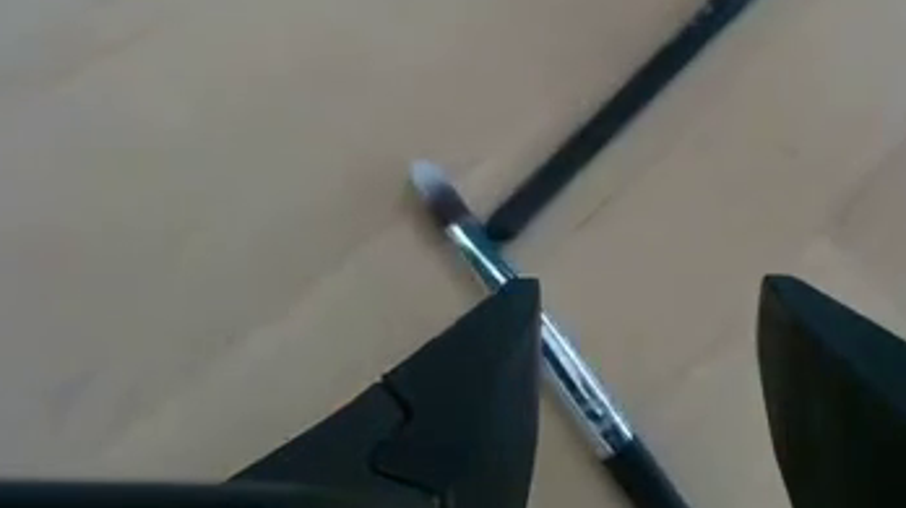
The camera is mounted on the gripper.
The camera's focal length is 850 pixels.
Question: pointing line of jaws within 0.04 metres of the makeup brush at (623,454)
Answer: yep

